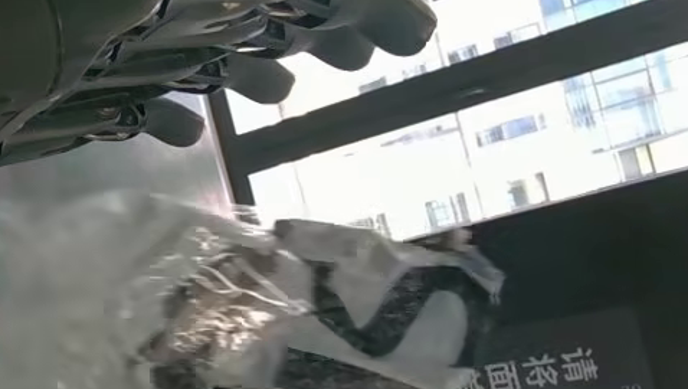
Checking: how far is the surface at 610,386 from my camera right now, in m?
Looks like 0.256 meters.
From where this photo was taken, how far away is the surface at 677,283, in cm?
25.3 centimeters.
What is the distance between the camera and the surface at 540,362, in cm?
It's 26.2 centimeters away.
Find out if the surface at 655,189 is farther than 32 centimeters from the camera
no
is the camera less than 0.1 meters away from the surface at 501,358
no
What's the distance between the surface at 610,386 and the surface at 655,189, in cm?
It's about 7.9 centimeters.
